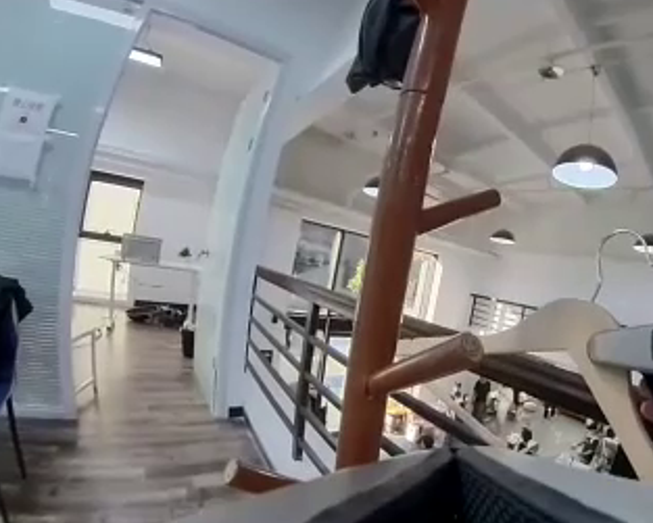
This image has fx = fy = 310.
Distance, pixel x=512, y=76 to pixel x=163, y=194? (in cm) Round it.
408
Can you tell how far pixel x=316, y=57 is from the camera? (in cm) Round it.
213
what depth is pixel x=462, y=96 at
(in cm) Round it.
339
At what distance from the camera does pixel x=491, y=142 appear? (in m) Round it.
4.11
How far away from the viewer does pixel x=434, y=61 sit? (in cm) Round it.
20
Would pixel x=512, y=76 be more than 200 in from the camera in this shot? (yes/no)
no
